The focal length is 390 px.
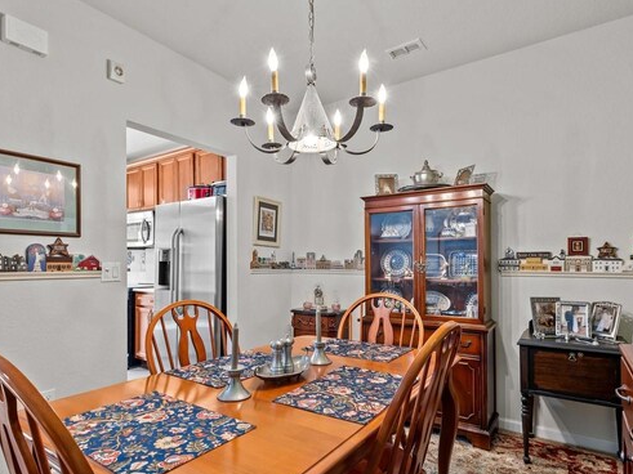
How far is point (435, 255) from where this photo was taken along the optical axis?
9.29ft

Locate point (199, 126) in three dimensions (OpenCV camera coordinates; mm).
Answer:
(-887, -828, 3005)

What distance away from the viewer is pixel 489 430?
243 centimetres

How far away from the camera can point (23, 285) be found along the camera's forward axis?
2.02 meters

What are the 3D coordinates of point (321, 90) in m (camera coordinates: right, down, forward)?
(0.05, -1.27, 3.48)

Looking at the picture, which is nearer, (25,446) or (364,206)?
(25,446)

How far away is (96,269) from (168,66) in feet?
4.93

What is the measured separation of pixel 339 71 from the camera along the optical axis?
3.15 meters

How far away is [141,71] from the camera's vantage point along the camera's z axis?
264cm

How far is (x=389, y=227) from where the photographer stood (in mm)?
3044

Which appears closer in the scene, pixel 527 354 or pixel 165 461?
pixel 165 461

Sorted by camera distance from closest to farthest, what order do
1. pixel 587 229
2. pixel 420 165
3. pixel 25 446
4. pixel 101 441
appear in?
pixel 25 446
pixel 101 441
pixel 587 229
pixel 420 165

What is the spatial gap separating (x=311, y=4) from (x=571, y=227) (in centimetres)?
214

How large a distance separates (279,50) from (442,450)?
8.76ft

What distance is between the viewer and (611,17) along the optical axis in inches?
98.9

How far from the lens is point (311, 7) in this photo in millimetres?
2271

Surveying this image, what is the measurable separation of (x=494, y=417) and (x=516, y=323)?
664 millimetres

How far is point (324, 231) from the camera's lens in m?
3.68

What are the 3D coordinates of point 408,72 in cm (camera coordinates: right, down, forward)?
(73, -130, 317)

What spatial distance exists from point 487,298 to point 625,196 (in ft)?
3.38

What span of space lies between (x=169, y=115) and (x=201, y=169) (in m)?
1.30

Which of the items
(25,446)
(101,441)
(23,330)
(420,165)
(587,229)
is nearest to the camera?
(25,446)

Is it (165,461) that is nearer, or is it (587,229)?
(165,461)
